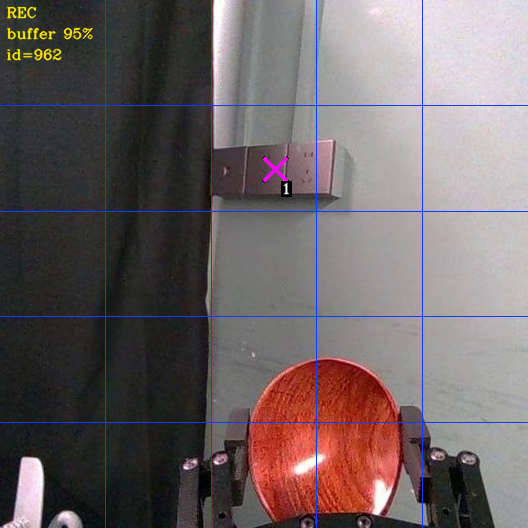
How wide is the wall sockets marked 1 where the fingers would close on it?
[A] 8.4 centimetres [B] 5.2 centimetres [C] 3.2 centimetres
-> [A]
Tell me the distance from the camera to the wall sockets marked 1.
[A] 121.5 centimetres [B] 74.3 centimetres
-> [B]
